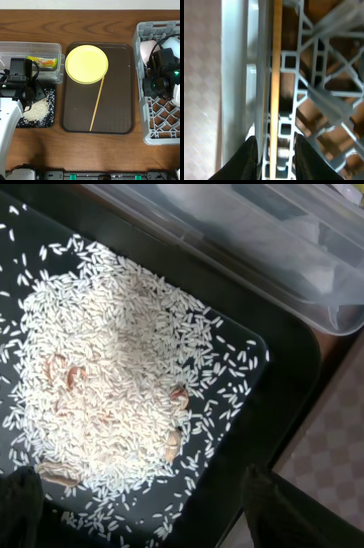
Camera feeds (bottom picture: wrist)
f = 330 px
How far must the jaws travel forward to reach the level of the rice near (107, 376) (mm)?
~104 millimetres.
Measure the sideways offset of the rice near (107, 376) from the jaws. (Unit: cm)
Left by 1.8 centimetres.
